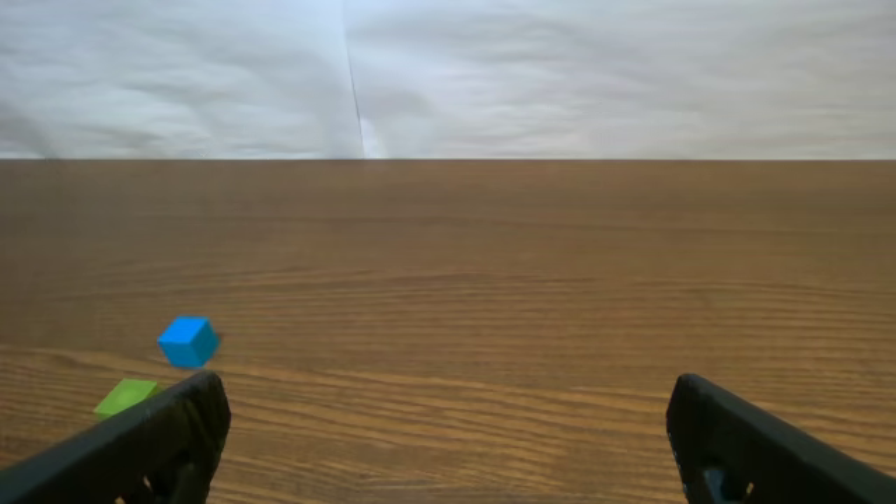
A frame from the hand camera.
what move in the camera's directions, left/right, up/down and forward/back, gets the smaller green cube at column 132, row 391 to where the blue cube at column 188, row 340 is? Roughly is fine.
Answer:
right: 1 cm, then up: 2 cm, then forward: 4 cm
Do you think the blue cube at column 188, row 340 is narrow enough for the gripper fingers if they open to 2 cm?
Answer:
no
